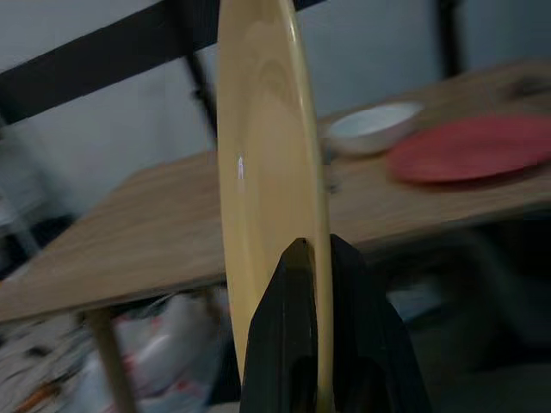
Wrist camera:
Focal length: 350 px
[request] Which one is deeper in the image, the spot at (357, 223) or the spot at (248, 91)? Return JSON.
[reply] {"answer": "spot at (357, 223)"}
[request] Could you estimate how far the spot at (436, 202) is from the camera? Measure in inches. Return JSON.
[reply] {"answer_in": 14.3}
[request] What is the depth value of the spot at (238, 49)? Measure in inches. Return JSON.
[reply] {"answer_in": 6.3}
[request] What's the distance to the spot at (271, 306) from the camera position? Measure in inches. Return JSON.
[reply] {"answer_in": 3.0}
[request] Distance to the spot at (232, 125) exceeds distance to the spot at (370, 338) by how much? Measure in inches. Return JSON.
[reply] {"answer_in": 5.3}
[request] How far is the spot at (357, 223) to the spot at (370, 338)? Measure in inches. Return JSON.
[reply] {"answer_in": 12.4}
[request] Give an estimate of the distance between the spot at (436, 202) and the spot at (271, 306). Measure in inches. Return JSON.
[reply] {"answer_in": 13.1}
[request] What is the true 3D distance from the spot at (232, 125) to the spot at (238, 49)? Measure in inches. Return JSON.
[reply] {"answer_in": 1.9}
